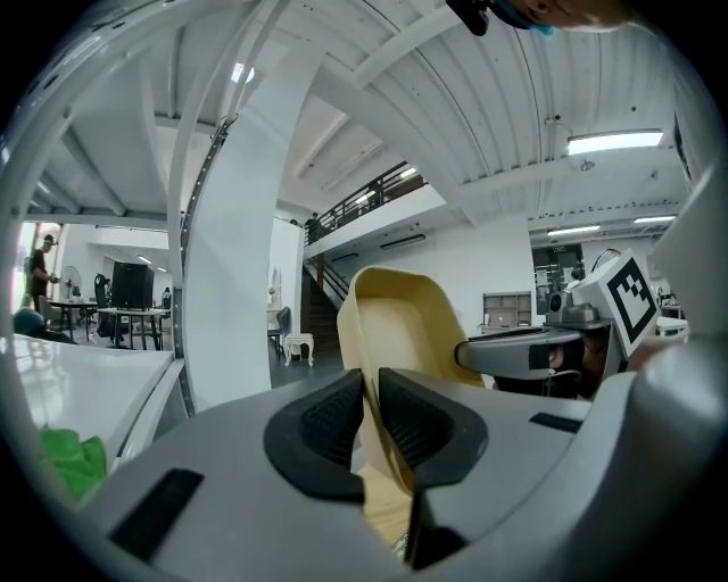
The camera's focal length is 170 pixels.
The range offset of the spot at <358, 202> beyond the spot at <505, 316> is 152 cm.
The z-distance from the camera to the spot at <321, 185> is 609 cm.
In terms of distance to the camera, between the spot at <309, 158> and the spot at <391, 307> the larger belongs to the spot at <309, 158>.
